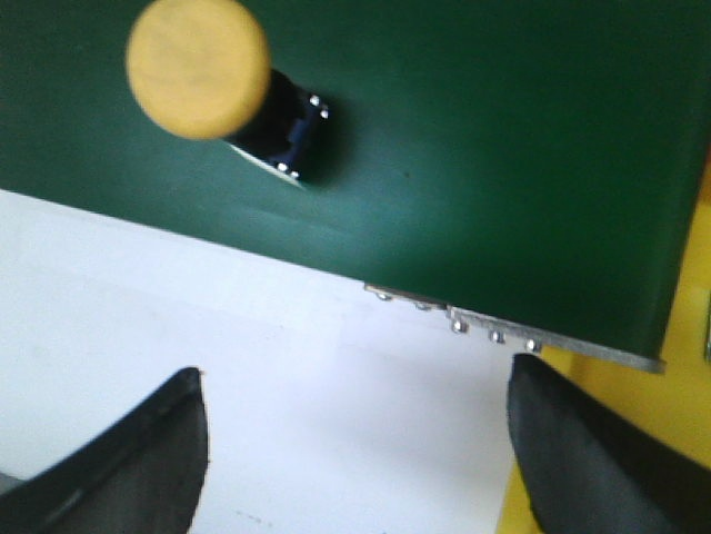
Question: Checking: how far is the spot at pixel [53, 398] from the spot at pixel [66, 224] (centimetres)? Answer in a sentence.
Answer: I get 10 centimeters.

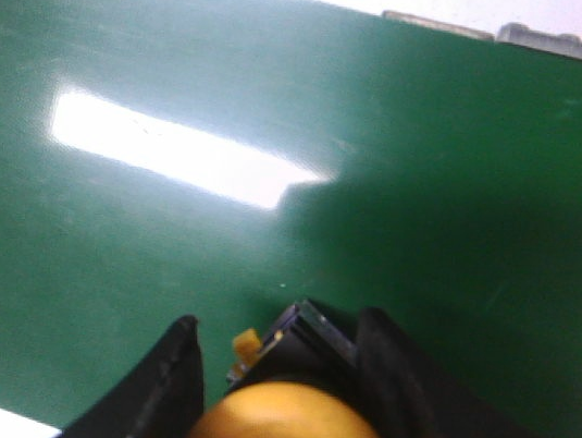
Question: Checking: how far is the spot at pixel [153, 7] from the spot at pixel [175, 73] (centimetres)? Answer in a sentence.
Answer: I get 2 centimeters.

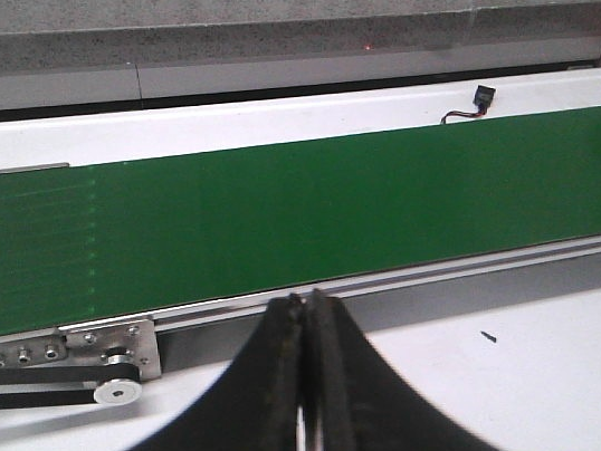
Question: Checking: how far is the spot at pixel [154, 447] from the spot at pixel [447, 121] (centimetres)? Answer in a sentence.
Answer: I get 59 centimeters.

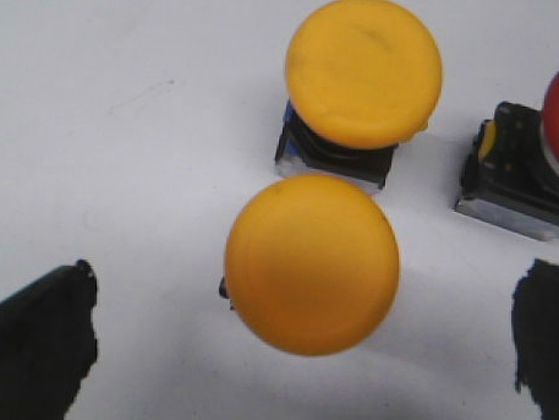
Question: Checking: how far is the spot at pixel [160, 83] from the spot at pixel [361, 375] (centimetres)? Answer in a sentence.
Answer: I get 12 centimeters.

